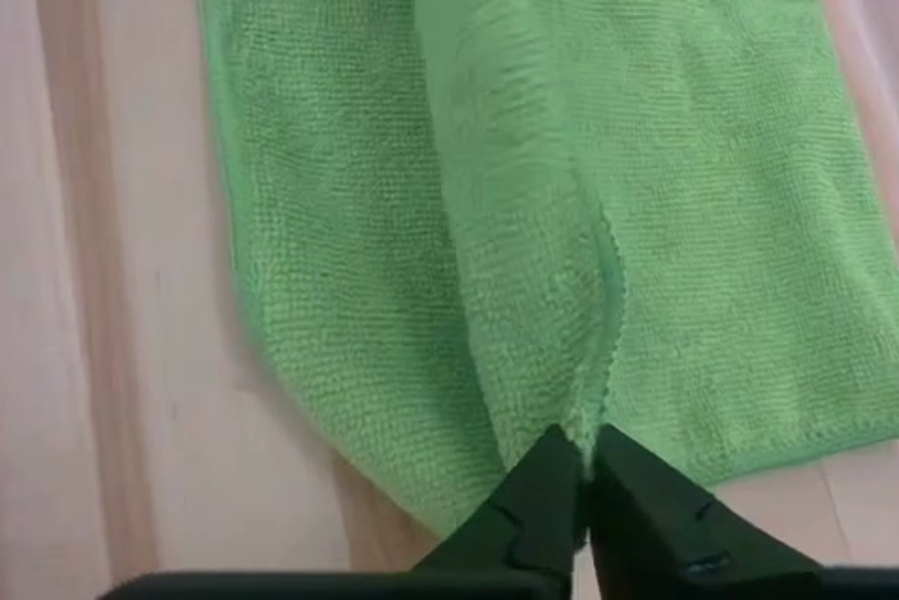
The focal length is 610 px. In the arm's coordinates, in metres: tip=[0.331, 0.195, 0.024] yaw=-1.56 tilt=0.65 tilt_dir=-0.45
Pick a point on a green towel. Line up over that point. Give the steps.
Green towel: at (670, 223)
Where the gripper would land: (577, 445)
Offset right in the picture ≈ 0.043 m
Offset up in the picture ≈ 0.061 m
Picture right, in the arm's axes = (cos(yaw), sin(yaw)) = (cos(-1.56), sin(-1.56)) = (0.011, -1.000)
Picture up, in the arm's axes = (-sin(yaw), cos(yaw)) = (1.000, 0.011)
Move = offset right * picture right + offset up * picture up = 0.043 * (0.011, -1.000) + 0.061 * (1.000, 0.011) = (0.061, -0.042) m
New position = tip + move = (0.331, 0.195) + (0.061, -0.042) = (0.392, 0.153) m
Length of the move = sqrt(0.061^2 + (-0.042)^2) = 0.074 m
Lined up before the move (within 0.02 m)? 0.074 >= 0.02, so no
